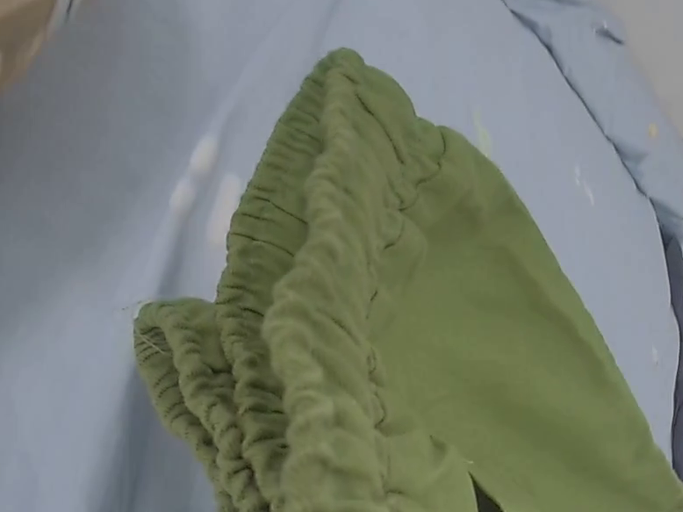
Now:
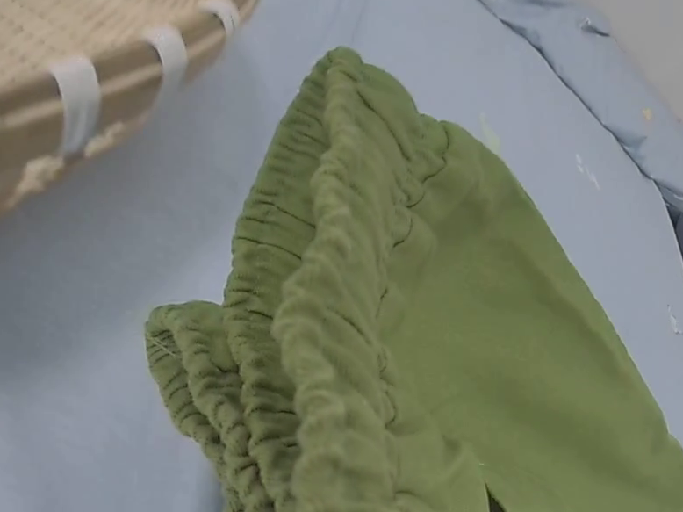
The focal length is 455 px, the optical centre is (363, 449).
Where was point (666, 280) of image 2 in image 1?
[651, 307]
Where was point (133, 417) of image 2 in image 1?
out of view
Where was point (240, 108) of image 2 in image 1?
[171, 78]
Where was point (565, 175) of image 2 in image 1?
[561, 186]
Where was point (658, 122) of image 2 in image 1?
[662, 140]
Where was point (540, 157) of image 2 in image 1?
[536, 164]
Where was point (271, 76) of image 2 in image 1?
[222, 41]
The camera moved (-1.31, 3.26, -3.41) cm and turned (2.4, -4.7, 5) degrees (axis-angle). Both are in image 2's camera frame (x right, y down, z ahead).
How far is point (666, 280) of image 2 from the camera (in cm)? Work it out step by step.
In image 1: (651, 307)
Lens distortion: too large to triangulate
Depth by eye ≈ 54.1 cm
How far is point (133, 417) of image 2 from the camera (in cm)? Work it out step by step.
In image 1: out of view, so can't triangulate
Depth by eye ≈ 12.9 cm
